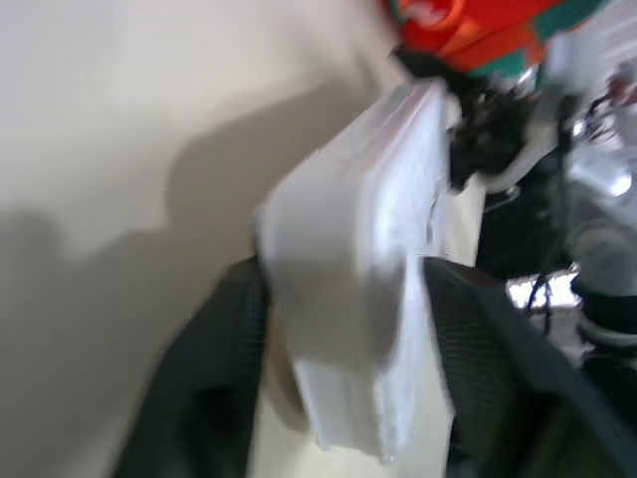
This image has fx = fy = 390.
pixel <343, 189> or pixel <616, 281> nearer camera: pixel <343, 189>
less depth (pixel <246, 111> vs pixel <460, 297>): pixel <460, 297>
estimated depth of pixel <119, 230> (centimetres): 10
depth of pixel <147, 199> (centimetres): 11
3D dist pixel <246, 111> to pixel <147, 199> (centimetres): 7
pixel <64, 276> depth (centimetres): 9
